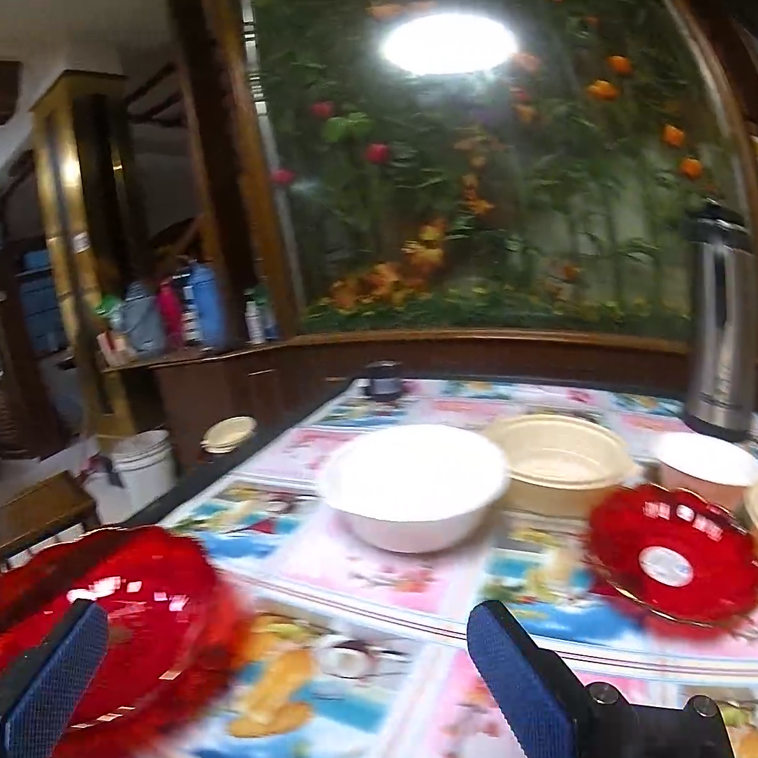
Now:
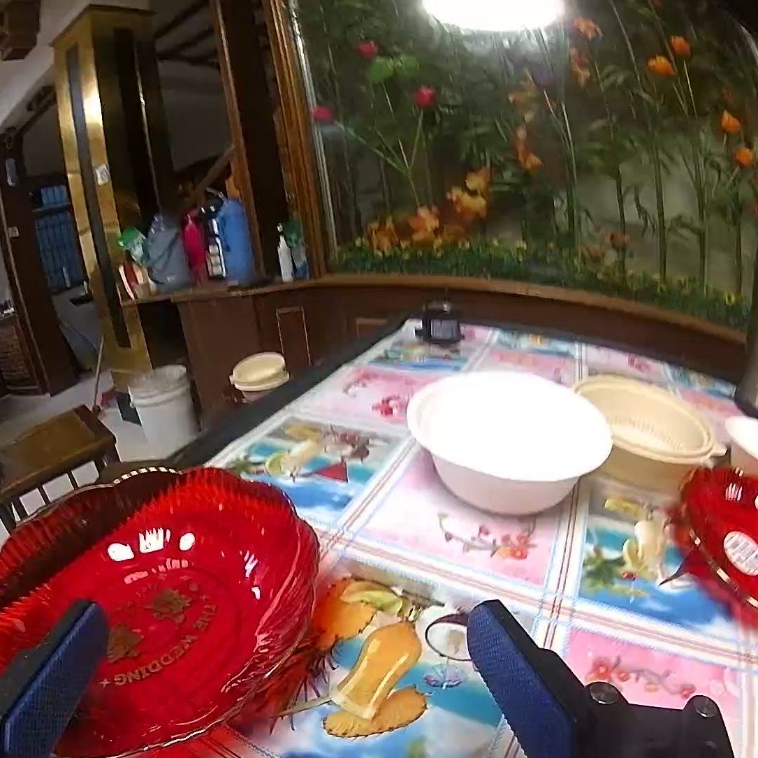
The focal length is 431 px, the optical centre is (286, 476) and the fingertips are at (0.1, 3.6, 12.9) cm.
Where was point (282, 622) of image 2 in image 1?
[199, 649]
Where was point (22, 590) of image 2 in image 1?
[4, 624]
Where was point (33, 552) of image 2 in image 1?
[14, 594]
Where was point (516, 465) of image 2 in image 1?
[412, 508]
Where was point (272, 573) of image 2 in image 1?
[196, 611]
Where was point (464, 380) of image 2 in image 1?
[378, 435]
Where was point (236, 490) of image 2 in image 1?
[170, 545]
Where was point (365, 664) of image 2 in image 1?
[267, 681]
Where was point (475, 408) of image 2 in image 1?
[388, 460]
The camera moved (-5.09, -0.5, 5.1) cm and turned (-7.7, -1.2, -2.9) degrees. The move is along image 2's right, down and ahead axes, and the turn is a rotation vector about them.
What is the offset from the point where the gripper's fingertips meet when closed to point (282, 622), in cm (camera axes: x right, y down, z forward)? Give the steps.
Match in image 1: (199, 649)
Lens distortion: too large to triangulate
Estimated depth ~ 18.5 cm
Right of the camera ~ -0.2 cm
Down from the camera ~ 6.5 cm
From the fingertips = (right, down, depth) - fingertips = (-0.2, 6.5, 18.5) - (0.1, 3.6, 12.9) = (-0.3, 2.9, 5.6) cm
If I closed now, would that point be between the fingertips? no
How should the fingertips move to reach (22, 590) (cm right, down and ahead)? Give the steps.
Match in image 1: (4, 624)
Lens distortion: too large to triangulate
Estimated depth ~ 24.3 cm
Right of the camera ~ -17.7 cm
Down from the camera ~ 7.7 cm
From the fingertips = (right, down, depth) - fingertips = (-17.7, 7.7, 24.3) - (0.1, 3.6, 12.9) = (-17.8, 4.1, 11.4) cm
If I closed now, would that point be between the fingertips? no
